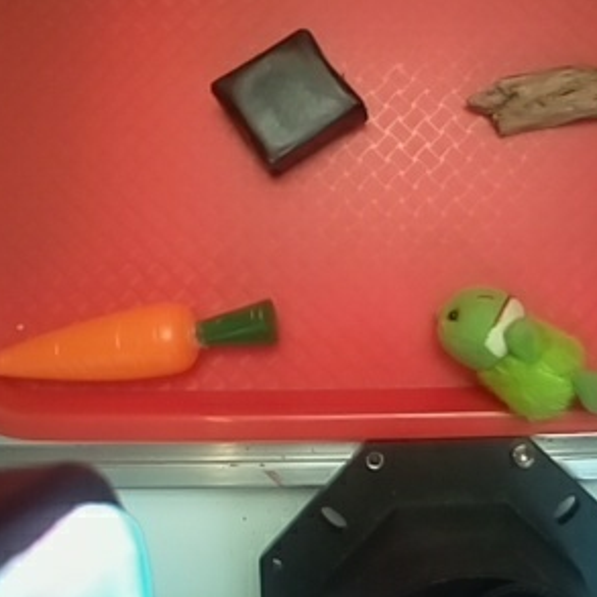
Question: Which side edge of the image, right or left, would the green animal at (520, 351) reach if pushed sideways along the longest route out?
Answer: left

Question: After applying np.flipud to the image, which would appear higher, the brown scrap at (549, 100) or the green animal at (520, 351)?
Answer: the green animal

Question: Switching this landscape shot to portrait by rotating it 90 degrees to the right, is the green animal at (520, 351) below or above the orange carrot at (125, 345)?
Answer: below

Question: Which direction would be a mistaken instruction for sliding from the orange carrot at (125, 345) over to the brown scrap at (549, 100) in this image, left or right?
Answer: left

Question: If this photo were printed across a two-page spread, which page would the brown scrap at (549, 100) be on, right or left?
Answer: right

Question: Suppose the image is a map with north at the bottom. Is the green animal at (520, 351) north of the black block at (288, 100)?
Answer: yes

